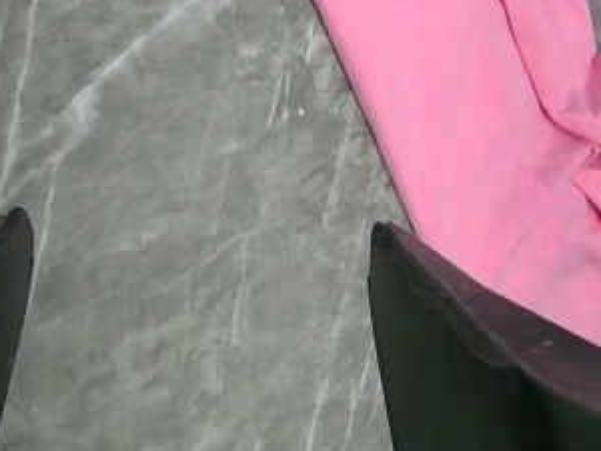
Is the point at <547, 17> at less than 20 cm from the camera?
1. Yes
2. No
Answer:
2.
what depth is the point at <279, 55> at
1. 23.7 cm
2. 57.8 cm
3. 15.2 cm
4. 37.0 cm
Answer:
4.
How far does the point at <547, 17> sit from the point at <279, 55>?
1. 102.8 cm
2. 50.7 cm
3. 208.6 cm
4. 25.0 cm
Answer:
4.
